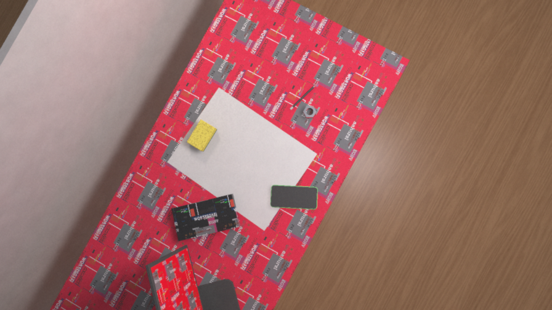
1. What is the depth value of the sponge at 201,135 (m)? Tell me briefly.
The sponge at 201,135 sits about 1.41 m away.
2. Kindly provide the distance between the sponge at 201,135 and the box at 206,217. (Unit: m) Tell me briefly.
0.28 m or so.
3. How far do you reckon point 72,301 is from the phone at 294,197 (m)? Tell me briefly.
Somewhere around 0.84 m.
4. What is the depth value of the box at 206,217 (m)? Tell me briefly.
About 1.40 m.
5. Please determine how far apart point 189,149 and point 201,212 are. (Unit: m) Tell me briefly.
Looks like 0.22 m.
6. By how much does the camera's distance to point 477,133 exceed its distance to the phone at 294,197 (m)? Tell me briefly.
Roughly 0.86 m.
